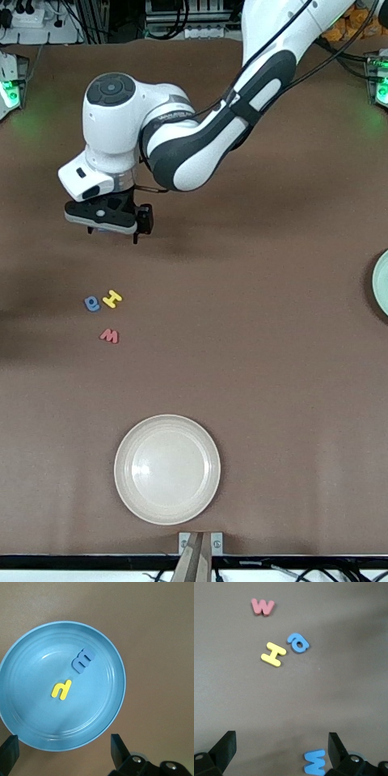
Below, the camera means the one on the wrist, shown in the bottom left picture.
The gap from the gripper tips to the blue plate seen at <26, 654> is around 12 centimeters.
